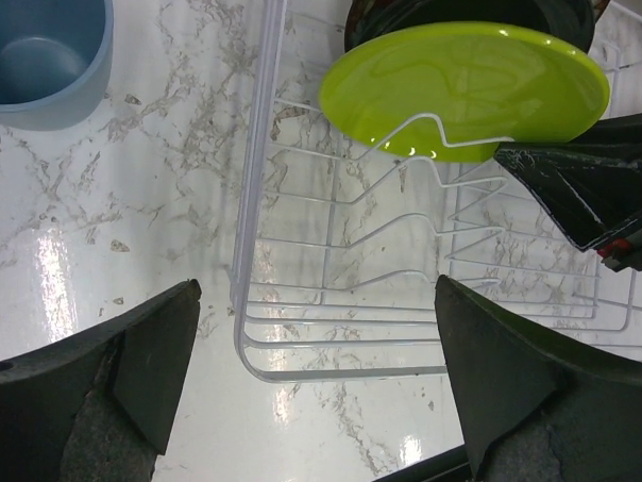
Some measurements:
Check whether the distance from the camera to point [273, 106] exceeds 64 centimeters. No.
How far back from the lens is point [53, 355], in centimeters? 8.2 centimeters.
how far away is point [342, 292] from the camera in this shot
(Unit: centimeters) 32.0 centimeters.
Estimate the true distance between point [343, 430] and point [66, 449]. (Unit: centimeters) 28.6 centimeters.
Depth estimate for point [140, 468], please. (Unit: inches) 4.0 inches.
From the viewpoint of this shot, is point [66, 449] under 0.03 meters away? No.
